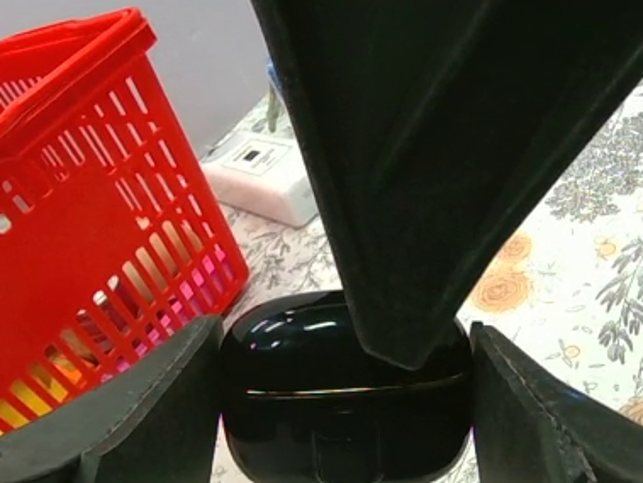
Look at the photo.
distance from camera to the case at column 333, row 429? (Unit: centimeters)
13.1 centimeters
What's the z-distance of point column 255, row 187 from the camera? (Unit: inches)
25.1 inches
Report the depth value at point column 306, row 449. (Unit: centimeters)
13.3 centimeters
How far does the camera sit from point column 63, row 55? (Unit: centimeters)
53.5 centimeters
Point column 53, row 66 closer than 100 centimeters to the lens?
yes
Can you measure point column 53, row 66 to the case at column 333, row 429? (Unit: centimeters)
51.0 centimeters
